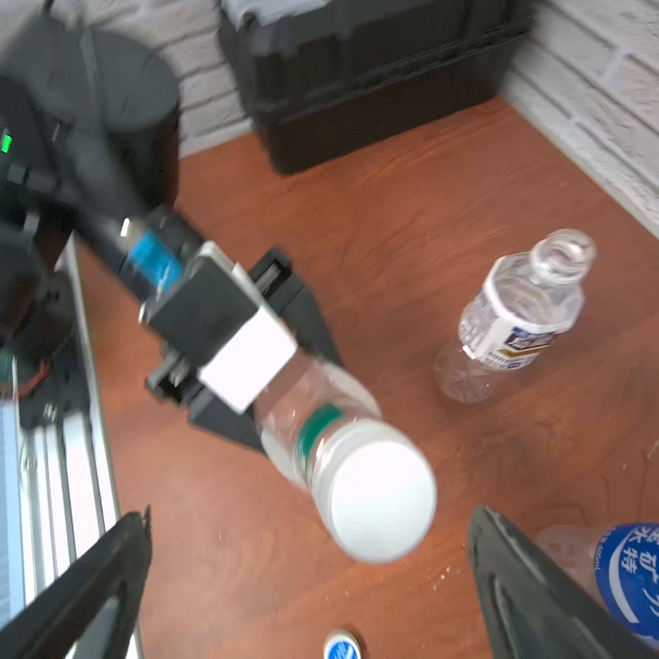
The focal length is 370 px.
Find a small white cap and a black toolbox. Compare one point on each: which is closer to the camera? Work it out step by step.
Small white cap: at (373, 479), depth ~ 11.4 cm
Black toolbox: at (351, 72), depth ~ 45.9 cm
Depths: 11.4 < 45.9
Closer to the camera: small white cap
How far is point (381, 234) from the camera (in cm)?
50.0
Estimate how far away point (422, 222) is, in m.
0.51
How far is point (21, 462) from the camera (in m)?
0.39
